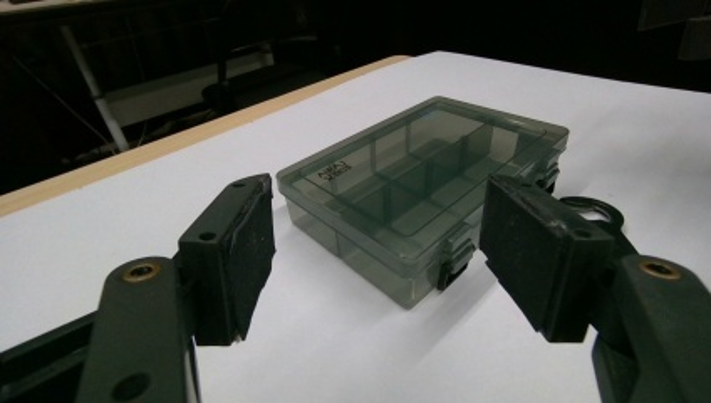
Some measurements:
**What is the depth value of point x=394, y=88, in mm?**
526mm

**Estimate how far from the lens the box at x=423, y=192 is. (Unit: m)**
0.299m

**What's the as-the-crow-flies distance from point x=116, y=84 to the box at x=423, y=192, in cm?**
173.1cm

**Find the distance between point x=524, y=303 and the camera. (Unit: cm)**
8.6cm

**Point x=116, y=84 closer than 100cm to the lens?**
no

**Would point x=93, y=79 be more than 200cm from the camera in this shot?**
no

